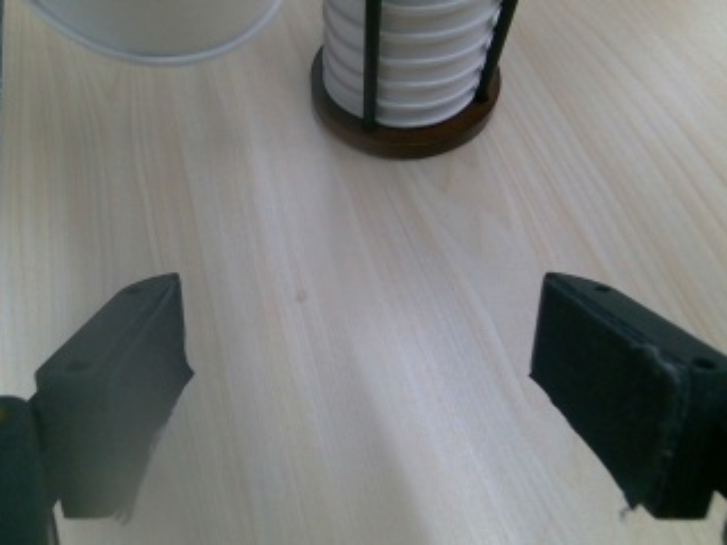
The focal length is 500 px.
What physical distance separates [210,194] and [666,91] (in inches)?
10.27

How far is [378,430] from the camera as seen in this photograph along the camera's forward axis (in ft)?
0.69

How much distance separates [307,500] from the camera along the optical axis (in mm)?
196

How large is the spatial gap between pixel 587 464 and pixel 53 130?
330 millimetres

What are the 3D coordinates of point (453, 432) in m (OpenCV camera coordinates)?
(0.037, 0.067, 0.210)

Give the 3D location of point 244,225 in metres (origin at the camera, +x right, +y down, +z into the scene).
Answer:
(-0.062, -0.024, 0.252)

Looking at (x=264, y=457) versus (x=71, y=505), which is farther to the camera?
(x=264, y=457)

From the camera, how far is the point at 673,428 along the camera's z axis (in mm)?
71

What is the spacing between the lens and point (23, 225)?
0.819 ft

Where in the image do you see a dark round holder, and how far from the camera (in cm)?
(407,123), 26.0 cm

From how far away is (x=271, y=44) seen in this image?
1.027ft

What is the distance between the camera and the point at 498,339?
0.23 m

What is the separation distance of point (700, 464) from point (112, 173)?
28.2 centimetres

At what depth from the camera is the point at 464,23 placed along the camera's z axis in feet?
0.70

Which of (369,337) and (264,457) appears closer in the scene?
(264,457)

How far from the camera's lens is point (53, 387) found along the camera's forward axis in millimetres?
62

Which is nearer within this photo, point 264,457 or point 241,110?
point 264,457

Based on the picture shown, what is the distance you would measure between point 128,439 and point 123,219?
21.3 centimetres
